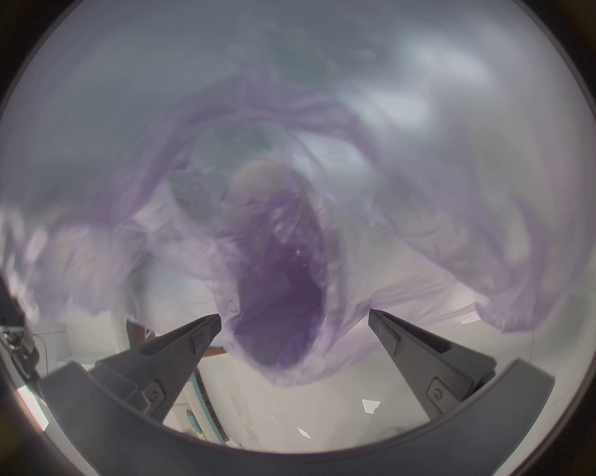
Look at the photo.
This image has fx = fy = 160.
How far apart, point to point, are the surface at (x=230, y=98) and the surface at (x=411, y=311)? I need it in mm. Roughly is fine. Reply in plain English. Straight-line distance, the surface at (x=230, y=98) to the surface at (x=411, y=311): 486 millimeters.
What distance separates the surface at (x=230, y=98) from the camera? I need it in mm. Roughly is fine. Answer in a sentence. The camera's distance to the surface at (x=230, y=98) comes out to 228 millimeters.
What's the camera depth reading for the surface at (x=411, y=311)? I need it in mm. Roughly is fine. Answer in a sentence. The range from the camera to the surface at (x=411, y=311) is 206 millimeters.
